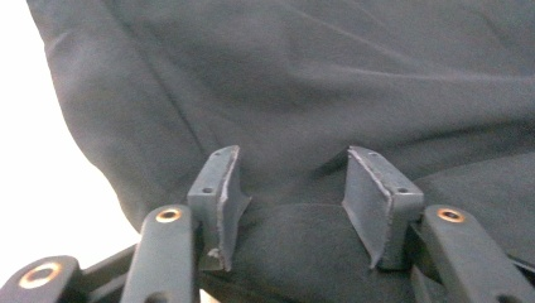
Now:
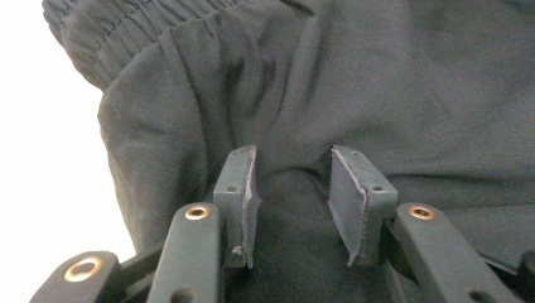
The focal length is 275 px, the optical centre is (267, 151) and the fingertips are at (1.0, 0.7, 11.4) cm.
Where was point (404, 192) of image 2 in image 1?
[431, 192]
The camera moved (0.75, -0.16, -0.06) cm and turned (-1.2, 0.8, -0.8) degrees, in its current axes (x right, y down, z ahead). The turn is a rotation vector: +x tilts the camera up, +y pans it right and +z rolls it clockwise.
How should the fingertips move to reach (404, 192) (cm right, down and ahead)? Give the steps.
Same point in image 1: (431, 192)
Lens distortion: small
With the camera's turn undone = (431, 192) rotated by (1.2, -0.8, 0.8) degrees = (425, 188)
Disparity in x = 425 - 404 = 21 px
Pixels from centre = 425 - 267 = 158 px
Depth = (focal length * move right - pixels from centre * move ahead) / disparity = (275 * 0.75 - 158 * (-0.06)) / 21 = (206.25 - (-9.48)) / 21 = 215.73 / 21 = 10.3 cm
Right of the camera = (x - centre x) * depth / focal length = (404 - 267) * 10.3 / 275 = 5.1 cm
Down from the camera = (y - centre y) * depth / focal length = (192 - 151) * 10.3 / 275 = 1.5 cm
Offset = (right, down, depth) - fingertips = (5.1, 1.5, 10.3) - (1.0, 0.7, 11.4) = (4.1, 0.8, -1.1) cm
If I closed now, would that point be between the fingertips? maybe
